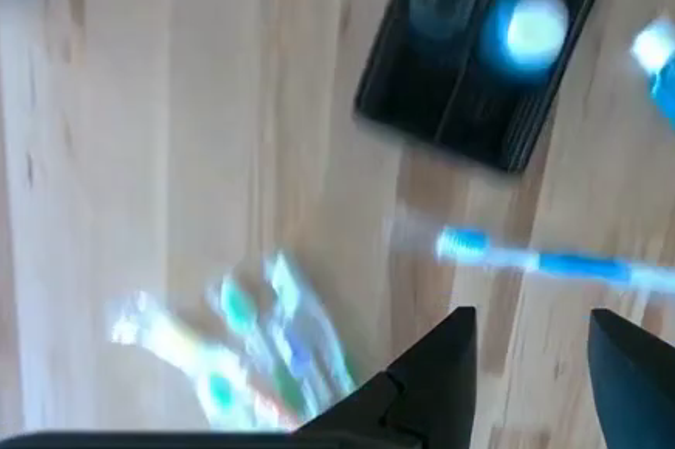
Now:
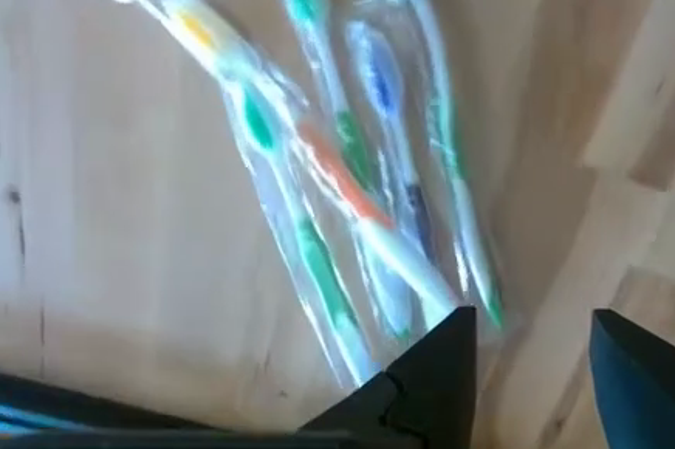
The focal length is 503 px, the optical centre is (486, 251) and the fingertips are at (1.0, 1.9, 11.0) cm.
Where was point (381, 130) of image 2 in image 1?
[302, 377]
